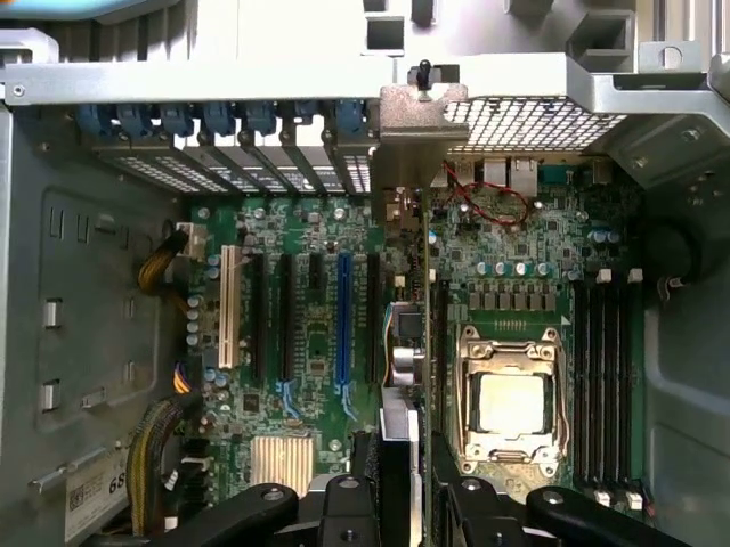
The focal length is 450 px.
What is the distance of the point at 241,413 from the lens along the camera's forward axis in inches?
12.69

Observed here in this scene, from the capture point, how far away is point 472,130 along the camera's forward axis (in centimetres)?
25.3

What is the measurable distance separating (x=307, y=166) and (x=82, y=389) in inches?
6.59

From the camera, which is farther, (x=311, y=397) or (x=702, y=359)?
(x=311, y=397)

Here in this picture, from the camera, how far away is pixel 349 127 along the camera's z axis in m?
0.20

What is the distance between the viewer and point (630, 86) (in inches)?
7.19

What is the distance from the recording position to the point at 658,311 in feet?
0.97

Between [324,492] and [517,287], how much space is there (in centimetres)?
24.7

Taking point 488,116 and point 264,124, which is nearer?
point 264,124

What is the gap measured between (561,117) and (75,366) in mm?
277

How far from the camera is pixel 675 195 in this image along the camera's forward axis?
0.27 m

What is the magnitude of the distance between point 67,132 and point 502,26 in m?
0.30

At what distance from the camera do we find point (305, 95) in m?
0.17

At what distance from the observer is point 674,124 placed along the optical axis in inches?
8.00

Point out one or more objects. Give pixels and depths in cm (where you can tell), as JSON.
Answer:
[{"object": "silver metal bracket", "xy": [418, 125]}, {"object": "motherboard", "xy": [513, 244], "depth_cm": 31.5}, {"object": "gpu", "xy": [429, 285]}, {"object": "CPU socket", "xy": [510, 402], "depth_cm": 30.4}]

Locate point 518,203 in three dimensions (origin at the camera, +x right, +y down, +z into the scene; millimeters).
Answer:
(109, -53, 315)

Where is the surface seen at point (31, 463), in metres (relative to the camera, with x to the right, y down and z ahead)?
(-0.149, 0.082, 0.198)

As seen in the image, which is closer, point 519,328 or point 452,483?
point 452,483
